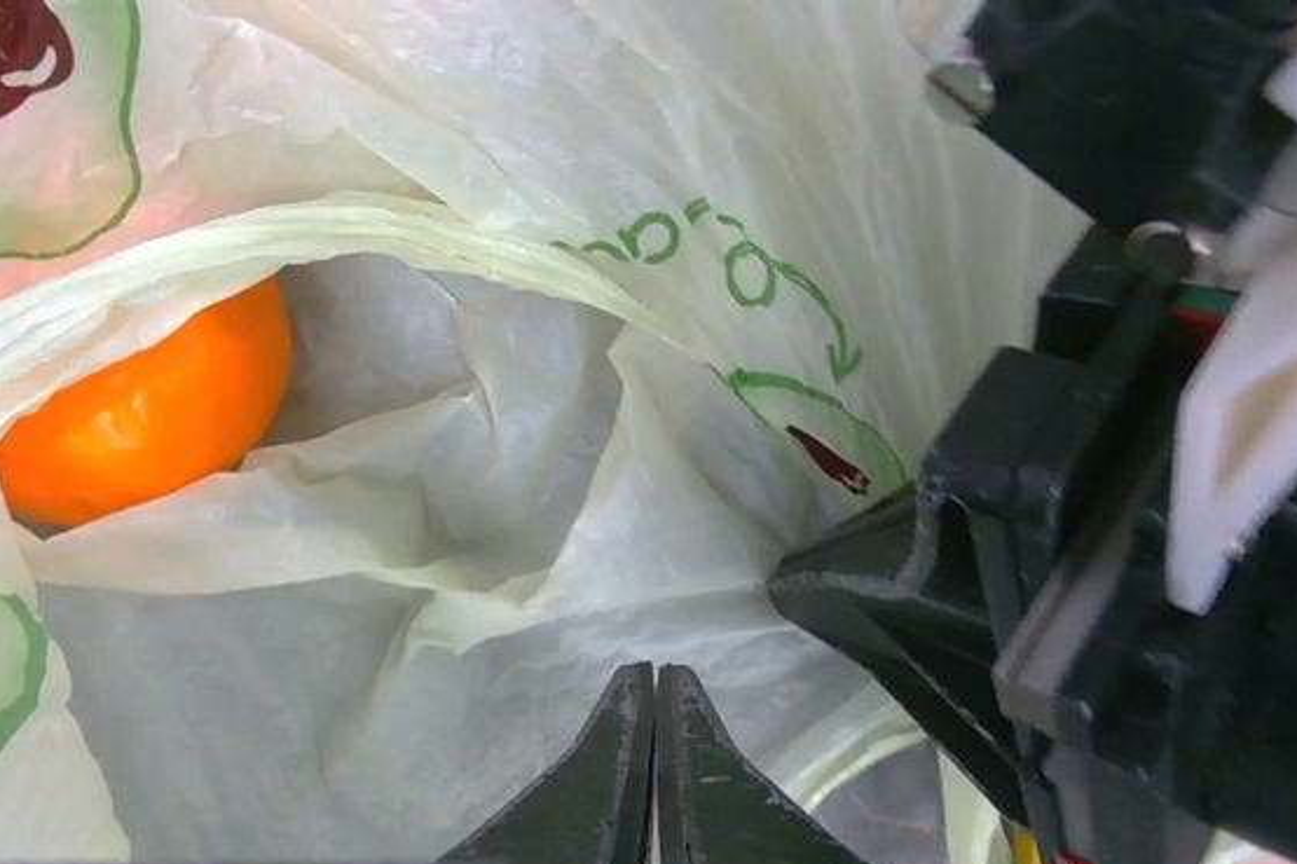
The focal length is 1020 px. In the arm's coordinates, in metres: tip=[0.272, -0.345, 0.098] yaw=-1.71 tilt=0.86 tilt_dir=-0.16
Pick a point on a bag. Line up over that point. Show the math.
Bag: pixel (649, 251)
Where the gripper would land: (651, 639)
Offset right in the picture ≈ -0.001 m
Offset up in the picture ≈ 0.071 m
Picture right, in the arm's axes = (cos(yaw), sin(yaw)) = (cos(-1.71), sin(-1.71)) = (-0.139, -0.990)
Picture up, in the arm's axes = (-sin(yaw), cos(yaw)) = (0.990, -0.139)
Move = offset right × picture right + offset up × picture up = -0.001 × (-0.139, -0.990) + 0.071 × (0.990, -0.139) = (0.070, -0.009) m
Goal = tip + move = (0.272, -0.345) + (0.070, -0.009) = (0.342, -0.354) m
Length of the move = √(0.070² + (-0.009)²) = 0.071 m
Lined up to begin with (within 0.02 m)? 0.071 ≥ 0.02, so no
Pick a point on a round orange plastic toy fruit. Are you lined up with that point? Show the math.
Round orange plastic toy fruit: pixel (167, 415)
Where the gripper would land: (651, 639)
Offset right in the picture ≈ -0.089 m
Offset up in the picture ≈ 0.045 m
Picture right, in the arm's axes = (cos(yaw), sin(yaw)) = (cos(-1.71), sin(-1.71)) = (-0.139, -0.990)
Picture up, in the arm's axes = (-sin(yaw), cos(yaw)) = (0.990, -0.139)
Move = offset right × picture right + offset up × picture up = -0.089 × (-0.139, -0.990) + 0.045 × (0.990, -0.139) = (0.057, 0.082) m
Goal = tip + move = (0.272, -0.345) + (0.057, 0.082) = (0.329, -0.263) m
Length of the move = √(0.057² + 0.082²) = 0.100 m
Lined up (within 0.02 m)? 0.100 ≥ 0.02, so no
